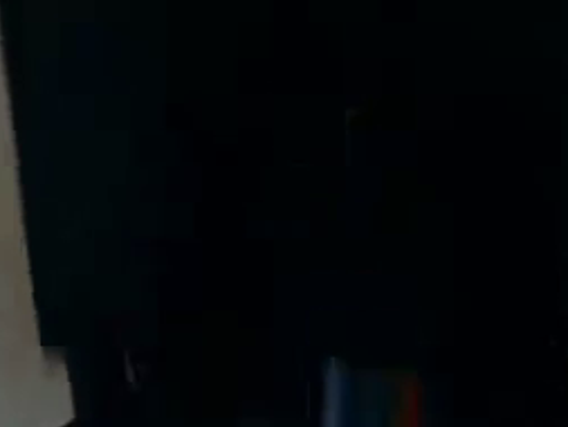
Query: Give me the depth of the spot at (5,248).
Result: 104 mm or so.
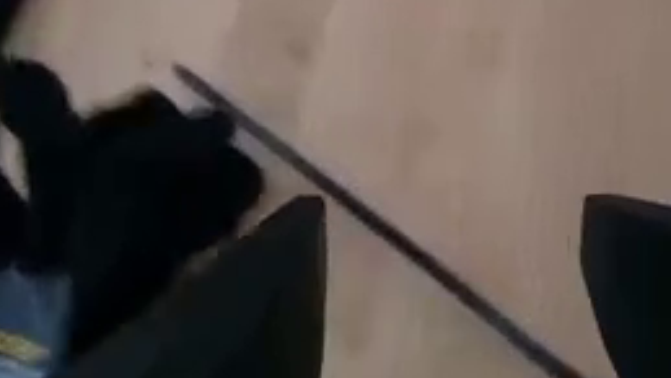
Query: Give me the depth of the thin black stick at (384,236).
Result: 272 mm or so.
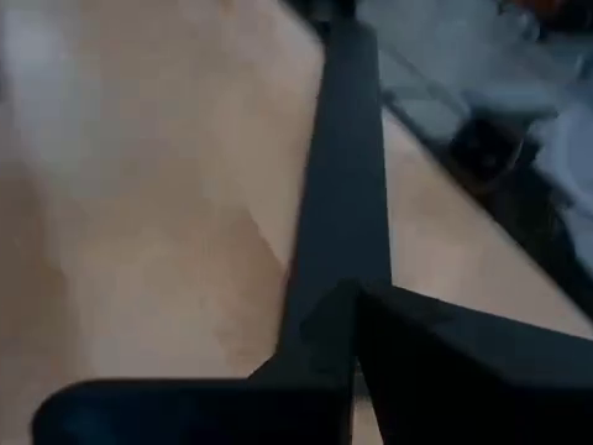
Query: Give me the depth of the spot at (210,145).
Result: 241 mm or so.
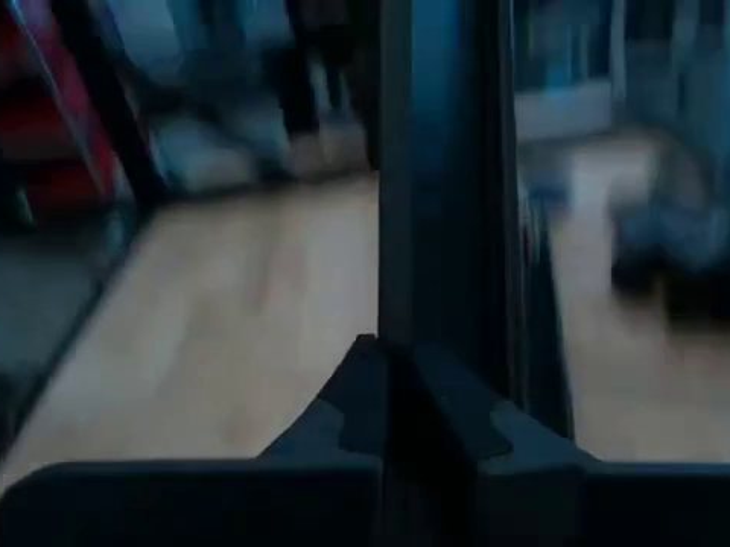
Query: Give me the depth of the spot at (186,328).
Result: 565 mm or so.
